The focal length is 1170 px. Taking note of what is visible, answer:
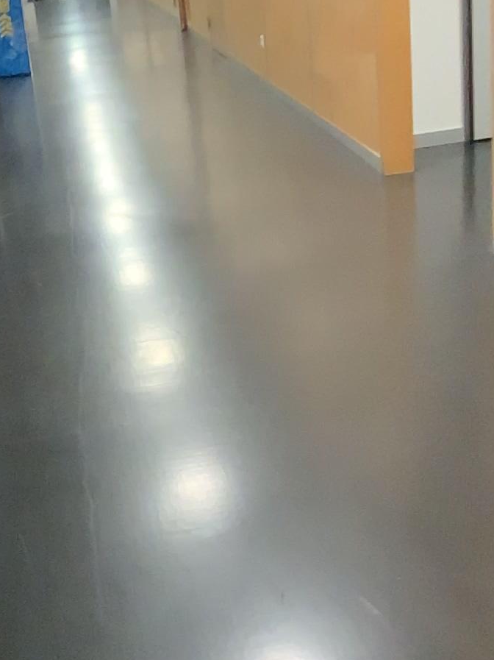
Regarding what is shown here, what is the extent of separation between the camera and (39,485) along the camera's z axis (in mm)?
3050

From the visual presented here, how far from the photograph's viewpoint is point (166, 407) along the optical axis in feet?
11.3

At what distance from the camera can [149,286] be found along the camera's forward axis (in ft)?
14.9

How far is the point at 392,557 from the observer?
8.55ft

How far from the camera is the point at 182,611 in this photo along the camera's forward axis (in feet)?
8.06

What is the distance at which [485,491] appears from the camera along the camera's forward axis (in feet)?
9.38

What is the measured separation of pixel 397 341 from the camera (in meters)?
3.83

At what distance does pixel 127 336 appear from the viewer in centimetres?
405

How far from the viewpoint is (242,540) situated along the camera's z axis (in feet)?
8.90
